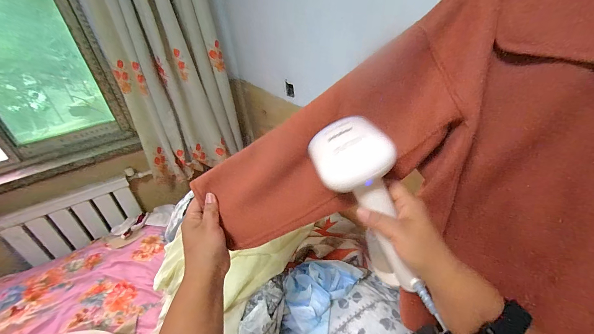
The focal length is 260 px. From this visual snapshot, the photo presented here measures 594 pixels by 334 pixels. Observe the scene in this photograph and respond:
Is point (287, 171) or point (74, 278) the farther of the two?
point (74, 278)

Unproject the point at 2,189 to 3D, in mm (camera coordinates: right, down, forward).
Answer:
(-1300, 100, 1168)

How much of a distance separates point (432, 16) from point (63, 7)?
1.603 metres

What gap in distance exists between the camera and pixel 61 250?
1.363 m

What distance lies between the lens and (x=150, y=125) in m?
1.336

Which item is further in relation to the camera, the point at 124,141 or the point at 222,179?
the point at 124,141

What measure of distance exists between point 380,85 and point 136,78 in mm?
1249

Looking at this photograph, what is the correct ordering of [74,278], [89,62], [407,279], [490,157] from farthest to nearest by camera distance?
[89,62] > [74,278] > [490,157] > [407,279]

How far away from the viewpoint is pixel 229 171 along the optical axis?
0.425m

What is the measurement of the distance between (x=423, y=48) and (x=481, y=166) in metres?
0.222

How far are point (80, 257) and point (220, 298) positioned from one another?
4.371 feet

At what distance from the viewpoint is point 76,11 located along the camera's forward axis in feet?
4.006

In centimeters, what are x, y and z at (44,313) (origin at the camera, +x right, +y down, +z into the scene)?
(-101.5, 58.8, 106.4)

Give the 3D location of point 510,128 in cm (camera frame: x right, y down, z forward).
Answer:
(31.7, -5.7, 39.3)

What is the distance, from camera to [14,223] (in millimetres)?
1236

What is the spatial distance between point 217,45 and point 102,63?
573 mm

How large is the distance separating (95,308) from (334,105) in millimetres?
1281

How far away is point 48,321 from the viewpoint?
3.396ft

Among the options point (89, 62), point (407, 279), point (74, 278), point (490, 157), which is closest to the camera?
point (407, 279)

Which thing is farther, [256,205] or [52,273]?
[52,273]

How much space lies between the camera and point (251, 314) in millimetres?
706

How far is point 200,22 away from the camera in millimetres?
1270

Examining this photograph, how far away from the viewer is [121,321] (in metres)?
1.026
